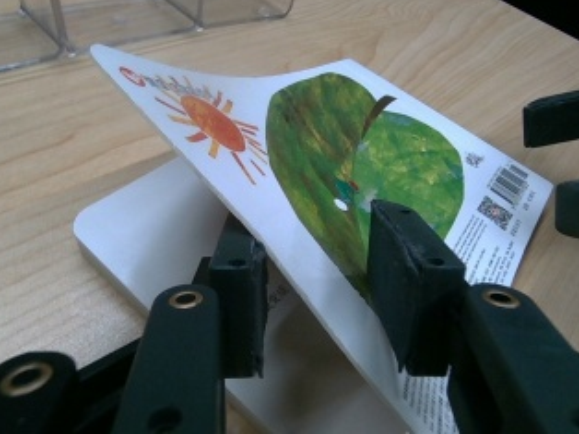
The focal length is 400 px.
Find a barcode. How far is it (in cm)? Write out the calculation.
Position in the image: (508, 183)
Edge pixels: (496, 173), (524, 191)
Size in the image = √((524 - 496)² + (191 - 173)²) = 33 px
Actual size ≈ 1.7 cm
Distance from the camera = focal length · actual size / size in the image = 400 · 1.7 / 33 = 20.6 cm
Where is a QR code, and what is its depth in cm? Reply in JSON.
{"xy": [495, 211], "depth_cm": 18.2}
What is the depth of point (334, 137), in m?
0.171
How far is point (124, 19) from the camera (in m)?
0.239
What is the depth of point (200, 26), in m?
0.248
